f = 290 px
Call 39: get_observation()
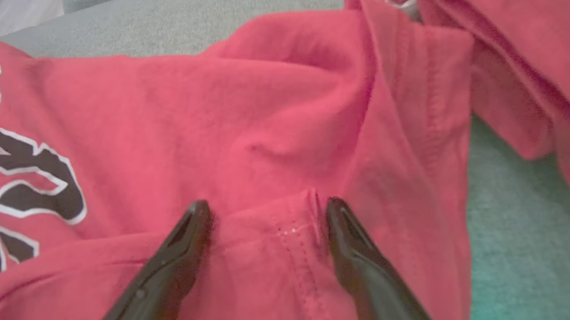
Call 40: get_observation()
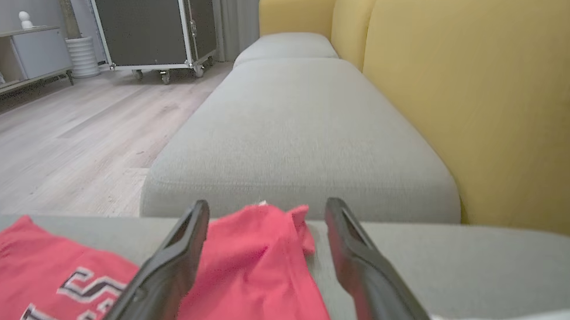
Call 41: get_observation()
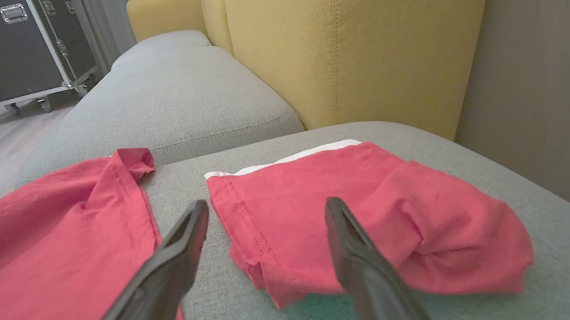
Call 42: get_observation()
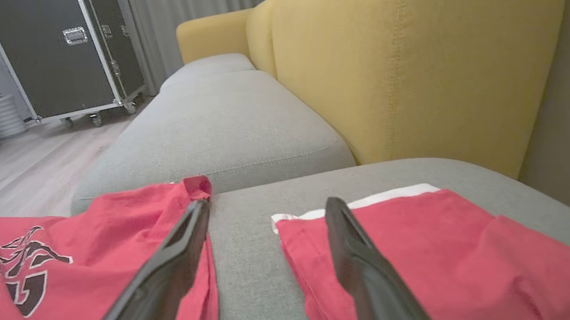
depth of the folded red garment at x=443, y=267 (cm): 16.8
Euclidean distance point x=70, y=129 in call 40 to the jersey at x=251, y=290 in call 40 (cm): 179.3
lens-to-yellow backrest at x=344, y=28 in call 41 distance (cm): 47.0
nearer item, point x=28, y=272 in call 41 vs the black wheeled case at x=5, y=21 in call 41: point x=28, y=272 in call 41
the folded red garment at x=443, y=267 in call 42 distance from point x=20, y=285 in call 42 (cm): 32.0
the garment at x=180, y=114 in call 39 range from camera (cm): 12.2
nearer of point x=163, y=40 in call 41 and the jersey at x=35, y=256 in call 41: jersey at x=35, y=256 in call 41
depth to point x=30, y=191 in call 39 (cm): 10.0
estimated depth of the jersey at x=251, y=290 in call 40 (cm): 22.5
